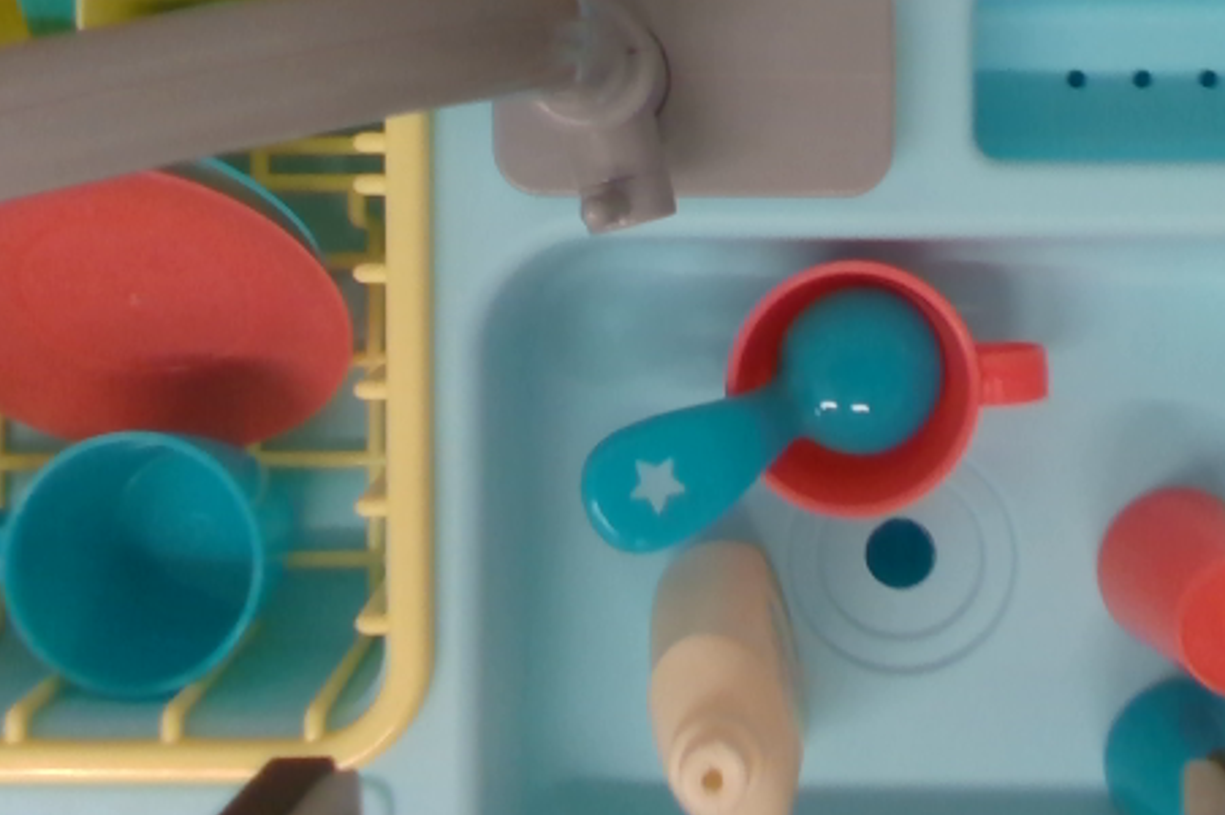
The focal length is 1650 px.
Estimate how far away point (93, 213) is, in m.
0.365
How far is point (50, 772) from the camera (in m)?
0.354
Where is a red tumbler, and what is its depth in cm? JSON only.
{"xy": [1204, 593], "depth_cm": 36.9}
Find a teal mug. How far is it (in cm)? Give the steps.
Position in the image: (129, 560)
Opposite edges: (47, 468), (216, 666)
Span in the image = sqrt((216 - 47)**2 + (666 - 468)**2) = 260 px
True span ~ 5.9 cm
Distance = focal length * true span / span in the image = 1650 * 5.9 / 260 = 37.4 cm
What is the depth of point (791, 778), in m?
0.347
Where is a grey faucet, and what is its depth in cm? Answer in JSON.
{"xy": [224, 82], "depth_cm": 19.4}
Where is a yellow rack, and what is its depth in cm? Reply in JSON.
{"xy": [403, 368], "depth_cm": 35.4}
